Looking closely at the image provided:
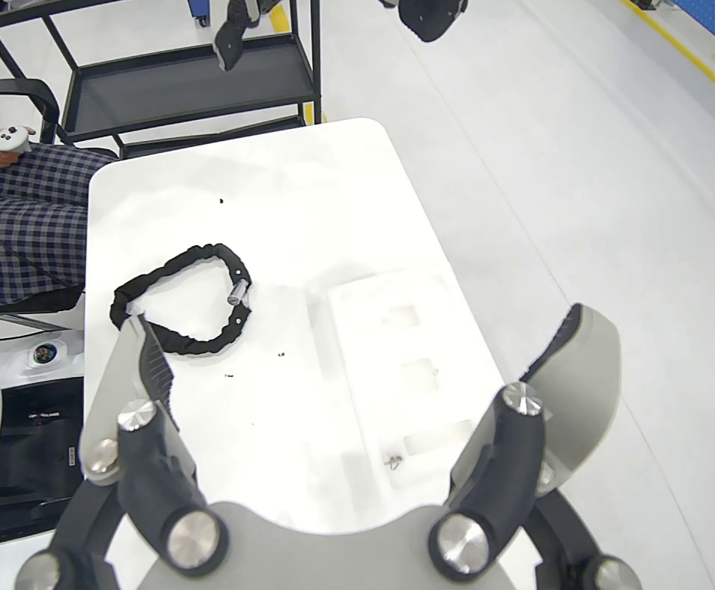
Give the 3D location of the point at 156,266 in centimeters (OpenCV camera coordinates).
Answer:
(-34.4, -4.8, 58.3)

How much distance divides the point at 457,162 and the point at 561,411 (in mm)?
1695

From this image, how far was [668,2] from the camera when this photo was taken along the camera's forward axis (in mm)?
2455

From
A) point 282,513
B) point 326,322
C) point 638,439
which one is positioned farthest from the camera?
point 638,439

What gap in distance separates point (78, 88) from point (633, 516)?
2188 millimetres

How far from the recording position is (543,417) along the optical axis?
81 mm

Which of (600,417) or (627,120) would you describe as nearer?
(600,417)

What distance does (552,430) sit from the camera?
3.34 inches

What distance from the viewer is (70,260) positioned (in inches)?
26.28

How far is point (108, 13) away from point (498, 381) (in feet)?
9.75

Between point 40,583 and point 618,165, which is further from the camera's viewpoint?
point 618,165

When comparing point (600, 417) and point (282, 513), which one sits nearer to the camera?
point (600, 417)

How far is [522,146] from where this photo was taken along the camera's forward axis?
1.69 metres

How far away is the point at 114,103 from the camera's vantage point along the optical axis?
3.448 ft

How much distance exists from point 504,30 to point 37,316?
277.6 cm

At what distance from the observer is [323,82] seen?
1811 mm

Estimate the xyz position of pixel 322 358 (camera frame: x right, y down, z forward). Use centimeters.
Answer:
(-5.7, 9.6, 53.9)

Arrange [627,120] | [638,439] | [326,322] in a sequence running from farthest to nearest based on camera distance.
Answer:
[627,120] → [638,439] → [326,322]

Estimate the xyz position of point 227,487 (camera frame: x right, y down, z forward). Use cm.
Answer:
(-17.3, 25.4, 45.5)

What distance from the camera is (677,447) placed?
1112 millimetres

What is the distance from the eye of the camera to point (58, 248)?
654 mm

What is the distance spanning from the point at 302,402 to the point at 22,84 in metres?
0.98

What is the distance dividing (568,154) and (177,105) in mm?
1685
